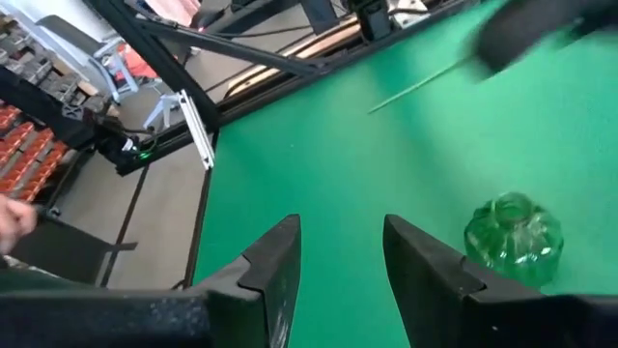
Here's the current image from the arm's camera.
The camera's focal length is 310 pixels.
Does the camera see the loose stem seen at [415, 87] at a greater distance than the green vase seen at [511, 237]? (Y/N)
Y
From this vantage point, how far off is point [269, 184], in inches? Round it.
Approx. 19in
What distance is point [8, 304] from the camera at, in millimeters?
Approx. 35mm
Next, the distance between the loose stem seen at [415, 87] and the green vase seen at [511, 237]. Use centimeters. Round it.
Approx. 29cm
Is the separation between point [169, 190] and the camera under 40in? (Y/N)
N
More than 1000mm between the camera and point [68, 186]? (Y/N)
Y
